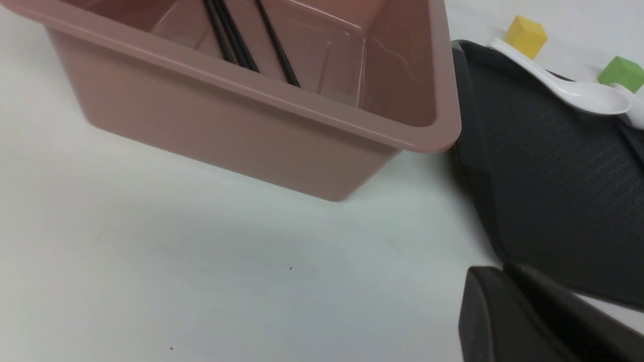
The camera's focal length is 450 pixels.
Locate any bin with one point. Answer NOT_FOUND if you can't see it.
x=252, y=126

Can you estimate how far the tray located at x=553, y=191 is from pixel x=125, y=307? Answer NOT_FOUND if you can't see it.
Best guess: 32 centimeters.

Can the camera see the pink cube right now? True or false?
false

Is pixel x=45, y=61 nearer the camera than pixel x=200, y=133 is? True or false?
false

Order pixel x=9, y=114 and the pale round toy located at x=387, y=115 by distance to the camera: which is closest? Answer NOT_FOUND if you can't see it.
NOT_FOUND

